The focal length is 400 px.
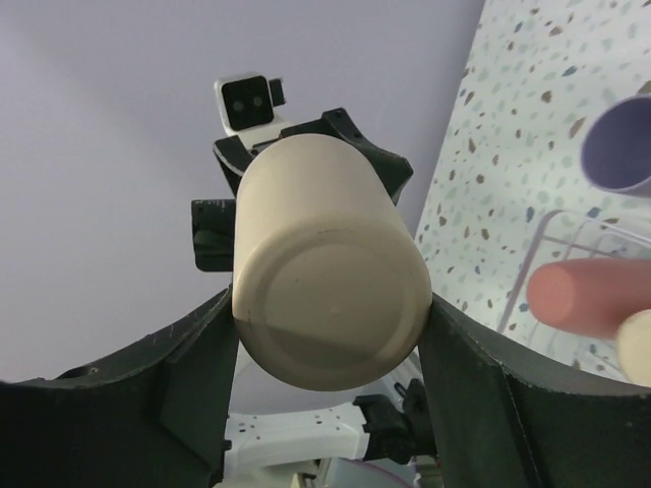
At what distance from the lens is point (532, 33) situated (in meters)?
0.56

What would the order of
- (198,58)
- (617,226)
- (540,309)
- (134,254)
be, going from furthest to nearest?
1. (134,254)
2. (198,58)
3. (617,226)
4. (540,309)

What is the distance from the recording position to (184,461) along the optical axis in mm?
89

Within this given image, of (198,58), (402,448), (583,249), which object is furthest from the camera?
(198,58)

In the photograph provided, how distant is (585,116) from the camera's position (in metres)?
0.47

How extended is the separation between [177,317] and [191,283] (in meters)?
0.08

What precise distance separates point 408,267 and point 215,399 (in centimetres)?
6.6

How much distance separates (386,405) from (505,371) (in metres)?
0.57

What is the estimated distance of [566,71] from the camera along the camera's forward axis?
19.84 inches

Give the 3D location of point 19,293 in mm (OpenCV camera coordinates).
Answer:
(-514, 71, 647)

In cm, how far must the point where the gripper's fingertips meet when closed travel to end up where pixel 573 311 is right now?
25.8

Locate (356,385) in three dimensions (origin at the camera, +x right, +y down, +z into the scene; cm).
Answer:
(0.8, 4.5, 13.3)

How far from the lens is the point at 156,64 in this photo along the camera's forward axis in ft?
1.95

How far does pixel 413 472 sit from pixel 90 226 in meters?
0.68

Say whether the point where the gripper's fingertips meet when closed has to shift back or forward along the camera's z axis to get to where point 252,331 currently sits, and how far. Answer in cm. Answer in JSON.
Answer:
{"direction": "back", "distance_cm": 2.9}

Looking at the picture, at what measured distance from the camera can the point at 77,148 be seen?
600 mm

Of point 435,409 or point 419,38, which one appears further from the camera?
point 419,38

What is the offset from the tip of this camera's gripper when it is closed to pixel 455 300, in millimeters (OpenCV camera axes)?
(200, 64, 504)

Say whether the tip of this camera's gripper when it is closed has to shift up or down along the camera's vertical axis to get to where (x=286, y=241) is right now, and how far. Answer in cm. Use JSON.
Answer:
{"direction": "up", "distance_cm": 2.0}

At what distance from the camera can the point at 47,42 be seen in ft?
1.79

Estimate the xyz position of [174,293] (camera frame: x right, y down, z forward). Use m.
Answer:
(-0.288, 0.078, 0.723)

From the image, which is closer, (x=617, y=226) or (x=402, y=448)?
(x=617, y=226)

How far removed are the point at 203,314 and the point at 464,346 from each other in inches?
2.78

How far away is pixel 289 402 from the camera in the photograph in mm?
886

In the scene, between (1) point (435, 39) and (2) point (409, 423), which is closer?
(2) point (409, 423)

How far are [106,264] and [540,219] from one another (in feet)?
2.21

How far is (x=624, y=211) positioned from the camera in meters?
0.42
